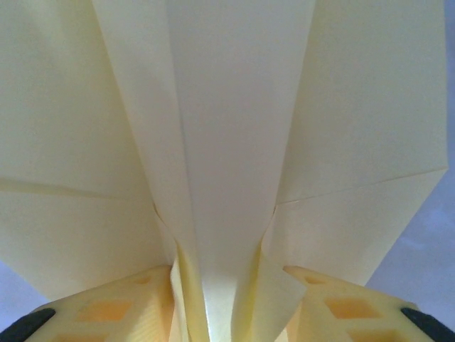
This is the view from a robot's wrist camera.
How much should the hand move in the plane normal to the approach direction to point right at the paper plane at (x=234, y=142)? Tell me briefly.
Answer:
You'd move 0.2 cm right and 4.5 cm up.
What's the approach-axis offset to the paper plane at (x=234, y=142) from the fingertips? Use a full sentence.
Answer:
The fingertips would draw level with the paper plane at (x=234, y=142) after a forward move of 0.9 cm.
